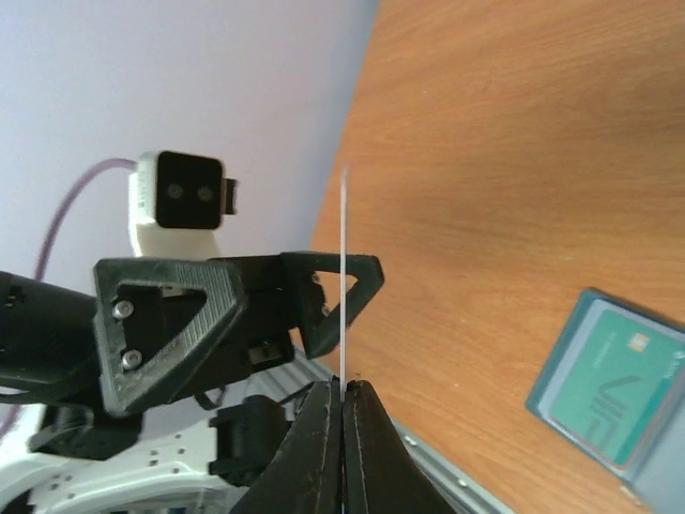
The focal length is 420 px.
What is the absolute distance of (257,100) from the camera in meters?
0.72

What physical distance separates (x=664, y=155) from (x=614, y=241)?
6.6cm

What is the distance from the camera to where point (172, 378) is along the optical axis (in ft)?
0.53

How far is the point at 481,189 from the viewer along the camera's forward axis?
1.409ft

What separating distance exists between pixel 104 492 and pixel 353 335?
0.32 meters

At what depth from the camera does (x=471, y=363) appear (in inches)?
15.21

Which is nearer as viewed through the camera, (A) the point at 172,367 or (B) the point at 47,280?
(A) the point at 172,367

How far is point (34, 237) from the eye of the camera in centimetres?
59.0

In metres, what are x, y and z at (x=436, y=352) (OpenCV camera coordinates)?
(0.098, 0.100, 0.426)

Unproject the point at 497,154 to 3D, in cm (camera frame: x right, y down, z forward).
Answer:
(15.8, -10.0, 42.1)

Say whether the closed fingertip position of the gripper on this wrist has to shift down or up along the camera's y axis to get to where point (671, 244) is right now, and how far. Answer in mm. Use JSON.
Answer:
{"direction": "up", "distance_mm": 40}

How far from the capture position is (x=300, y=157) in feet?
2.51

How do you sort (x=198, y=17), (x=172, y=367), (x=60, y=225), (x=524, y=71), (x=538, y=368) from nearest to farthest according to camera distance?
1. (x=172, y=367)
2. (x=538, y=368)
3. (x=524, y=71)
4. (x=60, y=225)
5. (x=198, y=17)

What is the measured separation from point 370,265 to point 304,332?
67 mm

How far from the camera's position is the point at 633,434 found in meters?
0.26

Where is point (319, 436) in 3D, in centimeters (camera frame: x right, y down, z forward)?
(-0.3, 3.0, 6.8)

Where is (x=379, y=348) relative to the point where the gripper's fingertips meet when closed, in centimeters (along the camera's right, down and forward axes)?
(4.7, 7.9, 40.7)

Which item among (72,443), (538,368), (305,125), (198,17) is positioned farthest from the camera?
(305,125)

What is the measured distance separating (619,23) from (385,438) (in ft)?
1.38

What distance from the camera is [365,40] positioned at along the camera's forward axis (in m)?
0.80

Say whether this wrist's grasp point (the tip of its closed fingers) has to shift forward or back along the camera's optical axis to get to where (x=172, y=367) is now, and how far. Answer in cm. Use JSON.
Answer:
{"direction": "forward", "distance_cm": 6.0}

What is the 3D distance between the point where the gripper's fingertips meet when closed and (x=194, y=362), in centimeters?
8.3

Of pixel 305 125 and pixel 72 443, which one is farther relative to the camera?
pixel 305 125

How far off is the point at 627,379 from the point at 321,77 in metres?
0.68

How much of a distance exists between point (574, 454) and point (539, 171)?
0.756ft

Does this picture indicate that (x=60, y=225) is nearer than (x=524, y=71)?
No

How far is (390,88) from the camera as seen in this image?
63.0cm
